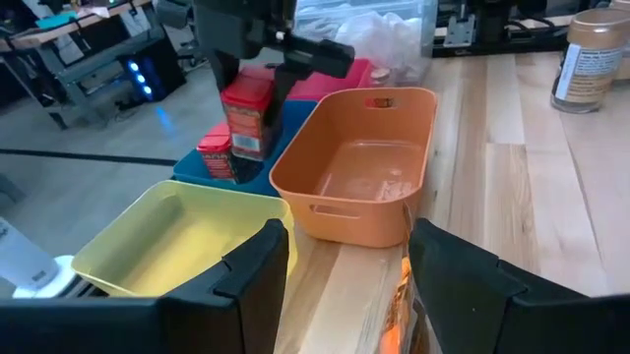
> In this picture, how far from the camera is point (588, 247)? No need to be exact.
28 centimeters.
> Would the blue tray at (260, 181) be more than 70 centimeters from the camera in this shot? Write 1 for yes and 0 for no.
0
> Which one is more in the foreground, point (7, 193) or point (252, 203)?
Point (252, 203).
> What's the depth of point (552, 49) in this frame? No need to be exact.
57 centimeters.
